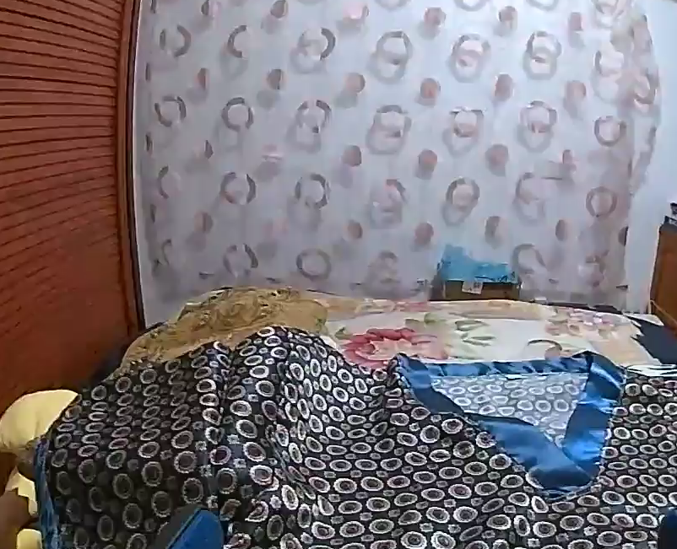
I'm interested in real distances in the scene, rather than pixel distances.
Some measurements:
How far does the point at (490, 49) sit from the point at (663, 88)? 0.82 m.
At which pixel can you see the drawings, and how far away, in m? Not visible.
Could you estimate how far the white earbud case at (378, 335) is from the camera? Not visible.
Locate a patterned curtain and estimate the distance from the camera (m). (400, 136), 2.13 m
